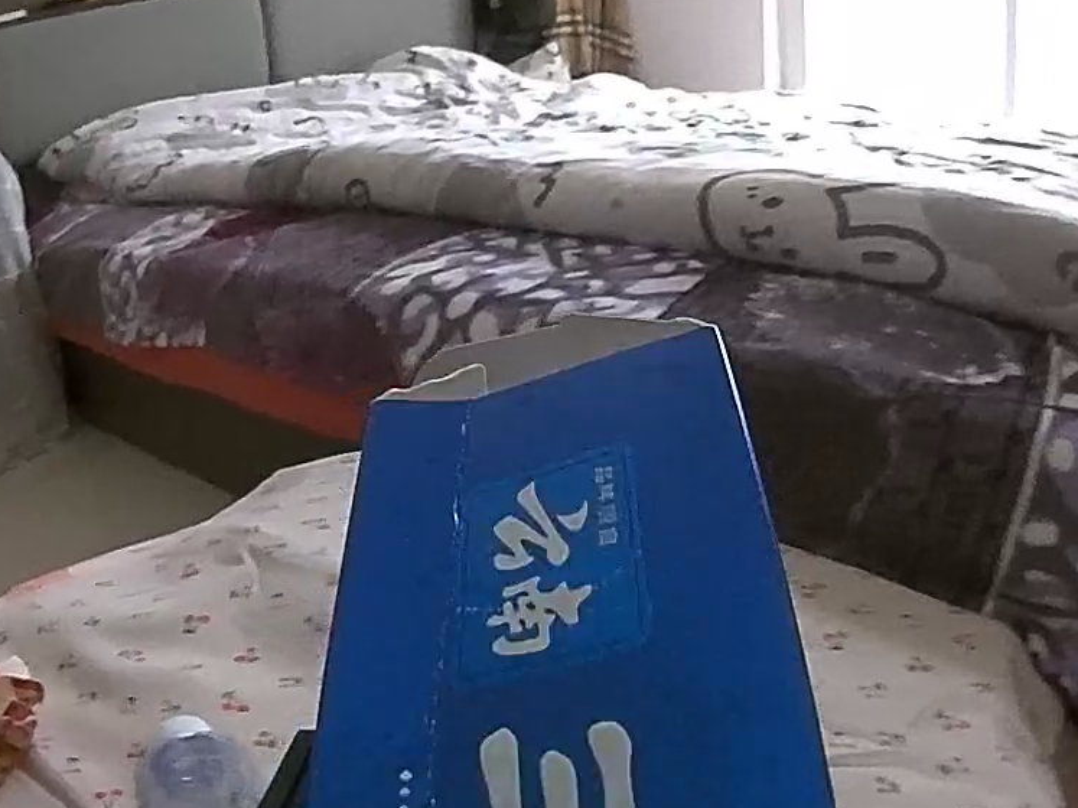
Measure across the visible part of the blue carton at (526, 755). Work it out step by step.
Real size ≈ 5.5 cm
Edge pixels: (308, 791), (815, 708)
Size in pixels = √((815 − 308)² + (791 − 708)²) = 514 px
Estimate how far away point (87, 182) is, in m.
1.395
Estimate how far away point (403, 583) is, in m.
0.112
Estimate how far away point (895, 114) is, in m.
1.415
